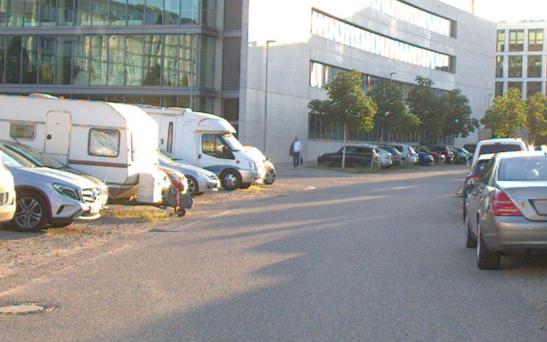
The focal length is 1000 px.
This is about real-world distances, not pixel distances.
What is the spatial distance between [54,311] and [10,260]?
421cm

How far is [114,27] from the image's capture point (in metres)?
61.1

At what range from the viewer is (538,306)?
32.2 ft

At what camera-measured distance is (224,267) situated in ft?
43.5

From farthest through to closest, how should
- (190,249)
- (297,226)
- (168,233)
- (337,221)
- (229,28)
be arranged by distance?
1. (229,28)
2. (337,221)
3. (297,226)
4. (168,233)
5. (190,249)

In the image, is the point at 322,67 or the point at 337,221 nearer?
the point at 337,221

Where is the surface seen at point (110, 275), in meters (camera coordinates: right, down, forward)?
(-1.97, 1.20, 12.28)

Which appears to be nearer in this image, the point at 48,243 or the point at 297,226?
the point at 48,243

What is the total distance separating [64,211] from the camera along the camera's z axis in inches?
685

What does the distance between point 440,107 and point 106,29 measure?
27943 mm

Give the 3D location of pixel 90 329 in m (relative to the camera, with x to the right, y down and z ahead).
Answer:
(-1.56, 1.28, 8.66)

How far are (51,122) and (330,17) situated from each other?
53.0 meters

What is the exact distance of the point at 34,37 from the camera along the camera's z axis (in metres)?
63.4

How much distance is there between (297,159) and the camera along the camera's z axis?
56994 mm

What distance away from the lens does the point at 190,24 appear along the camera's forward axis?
59.1 metres

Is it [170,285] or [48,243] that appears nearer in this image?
[170,285]

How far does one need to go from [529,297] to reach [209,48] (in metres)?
51.6

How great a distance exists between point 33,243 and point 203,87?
43860 millimetres

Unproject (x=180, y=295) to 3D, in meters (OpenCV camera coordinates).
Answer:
(-0.97, 1.25, 10.62)

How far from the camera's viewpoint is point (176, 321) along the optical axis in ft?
29.8

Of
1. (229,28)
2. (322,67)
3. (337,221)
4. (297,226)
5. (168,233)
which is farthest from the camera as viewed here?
(322,67)

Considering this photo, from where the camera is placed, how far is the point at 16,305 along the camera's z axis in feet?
32.8

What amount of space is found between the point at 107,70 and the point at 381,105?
59.1 feet
